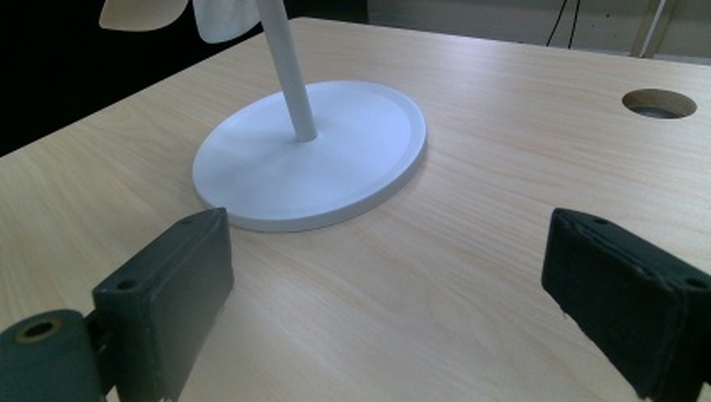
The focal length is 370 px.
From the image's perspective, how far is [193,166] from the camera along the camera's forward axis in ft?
1.04

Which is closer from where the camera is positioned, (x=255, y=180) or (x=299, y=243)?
(x=299, y=243)

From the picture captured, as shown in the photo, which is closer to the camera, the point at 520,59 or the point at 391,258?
the point at 391,258

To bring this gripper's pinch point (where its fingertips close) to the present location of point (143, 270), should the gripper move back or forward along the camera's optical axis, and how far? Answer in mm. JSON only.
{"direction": "back", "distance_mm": 46}

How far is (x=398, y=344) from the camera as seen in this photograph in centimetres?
18.4

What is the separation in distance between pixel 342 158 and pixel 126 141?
26.4cm

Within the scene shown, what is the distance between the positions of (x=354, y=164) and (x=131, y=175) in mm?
220

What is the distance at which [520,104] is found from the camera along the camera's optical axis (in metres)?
0.33

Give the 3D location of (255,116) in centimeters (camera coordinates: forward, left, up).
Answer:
(36.5, 9.9, 8.5)

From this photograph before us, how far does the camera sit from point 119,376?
0.208 ft

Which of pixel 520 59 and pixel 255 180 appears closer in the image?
pixel 255 180

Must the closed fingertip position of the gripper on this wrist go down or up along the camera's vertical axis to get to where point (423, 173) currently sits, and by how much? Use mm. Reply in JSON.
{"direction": "up", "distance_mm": 30}

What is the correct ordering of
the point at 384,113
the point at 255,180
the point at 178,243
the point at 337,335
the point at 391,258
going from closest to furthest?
the point at 178,243 → the point at 337,335 → the point at 391,258 → the point at 255,180 → the point at 384,113

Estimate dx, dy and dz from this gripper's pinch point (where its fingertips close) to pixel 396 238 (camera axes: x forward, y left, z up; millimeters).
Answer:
(122, -18, -16)

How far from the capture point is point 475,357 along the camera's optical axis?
0.17m

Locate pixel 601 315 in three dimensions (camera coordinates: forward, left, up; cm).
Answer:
(7.7, -5.3, -2.5)

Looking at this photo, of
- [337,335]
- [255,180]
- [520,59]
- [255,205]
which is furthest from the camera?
[520,59]

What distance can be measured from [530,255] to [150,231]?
0.27m

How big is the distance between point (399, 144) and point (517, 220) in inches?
4.25

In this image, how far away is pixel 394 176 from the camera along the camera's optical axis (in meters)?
0.26

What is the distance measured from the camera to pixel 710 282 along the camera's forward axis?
61 mm

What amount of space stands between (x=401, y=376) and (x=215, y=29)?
0.27m

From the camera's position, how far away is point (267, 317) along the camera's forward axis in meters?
0.21

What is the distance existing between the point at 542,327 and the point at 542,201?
91 mm

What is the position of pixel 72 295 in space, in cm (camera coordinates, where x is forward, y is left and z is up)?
(24.3, 18.9, -6.4)

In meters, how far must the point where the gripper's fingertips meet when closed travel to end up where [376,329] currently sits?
0.10

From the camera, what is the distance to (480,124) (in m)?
0.31
